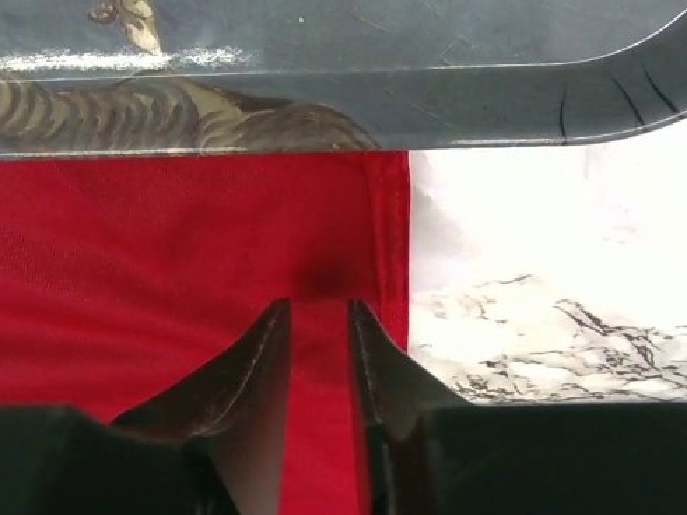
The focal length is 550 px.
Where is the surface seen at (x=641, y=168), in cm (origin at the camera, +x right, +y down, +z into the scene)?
(7.2, -2.2, 13.2)

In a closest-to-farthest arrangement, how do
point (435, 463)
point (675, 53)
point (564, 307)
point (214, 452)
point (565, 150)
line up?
point (435, 463)
point (214, 452)
point (675, 53)
point (565, 150)
point (564, 307)

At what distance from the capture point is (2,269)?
15.4cm

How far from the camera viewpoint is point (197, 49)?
0.377 feet

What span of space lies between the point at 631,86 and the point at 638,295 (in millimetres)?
69

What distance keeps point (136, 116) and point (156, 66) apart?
0.041 ft

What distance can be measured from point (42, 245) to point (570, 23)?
14.1cm

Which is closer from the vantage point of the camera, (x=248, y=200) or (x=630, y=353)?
(x=248, y=200)

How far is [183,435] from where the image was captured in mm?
61

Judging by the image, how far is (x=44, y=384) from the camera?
180 millimetres

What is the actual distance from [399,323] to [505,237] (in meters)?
0.040

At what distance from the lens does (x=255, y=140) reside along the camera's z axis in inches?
4.36

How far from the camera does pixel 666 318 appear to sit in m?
0.158

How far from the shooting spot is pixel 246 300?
6.11 inches

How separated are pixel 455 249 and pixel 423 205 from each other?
1.7cm

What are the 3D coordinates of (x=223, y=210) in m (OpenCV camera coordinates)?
(-0.031, -0.012, 0.141)

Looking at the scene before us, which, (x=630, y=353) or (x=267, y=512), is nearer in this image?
(x=267, y=512)

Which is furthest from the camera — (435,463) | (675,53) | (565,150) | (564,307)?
(564,307)

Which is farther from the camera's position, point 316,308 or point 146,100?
point 316,308

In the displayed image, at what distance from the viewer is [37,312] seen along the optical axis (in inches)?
6.40

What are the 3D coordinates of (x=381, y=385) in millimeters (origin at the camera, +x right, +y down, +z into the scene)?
(6, 20, 88)

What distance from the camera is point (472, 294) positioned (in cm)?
15.6

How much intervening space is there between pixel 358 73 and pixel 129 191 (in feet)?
0.214
